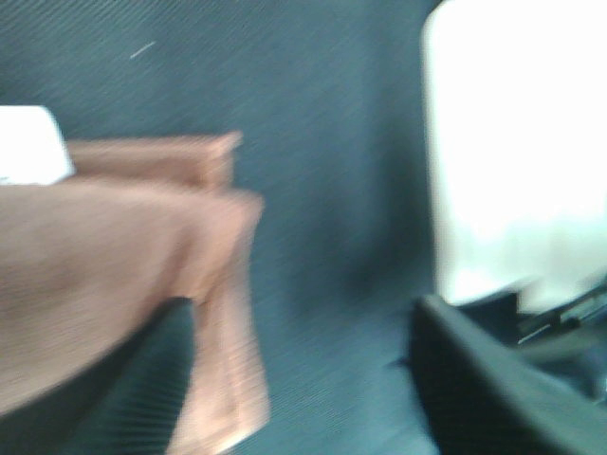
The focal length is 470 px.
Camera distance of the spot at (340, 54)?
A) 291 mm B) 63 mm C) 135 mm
A) 291 mm
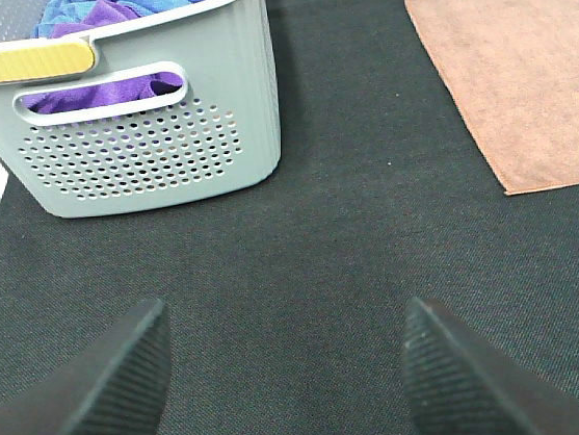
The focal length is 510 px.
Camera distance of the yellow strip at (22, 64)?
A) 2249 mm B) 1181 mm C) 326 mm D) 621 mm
C) 326 mm
